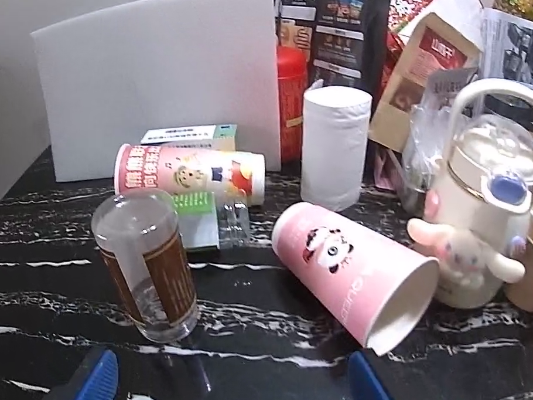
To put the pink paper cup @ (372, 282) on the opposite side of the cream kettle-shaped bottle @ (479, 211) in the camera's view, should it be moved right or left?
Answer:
right
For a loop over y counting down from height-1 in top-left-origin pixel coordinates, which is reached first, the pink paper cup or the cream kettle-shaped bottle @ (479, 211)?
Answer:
the pink paper cup
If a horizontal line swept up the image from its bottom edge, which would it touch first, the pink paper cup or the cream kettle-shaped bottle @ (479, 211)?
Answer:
the pink paper cup
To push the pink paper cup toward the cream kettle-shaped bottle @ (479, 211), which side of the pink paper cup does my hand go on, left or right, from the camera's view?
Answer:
left
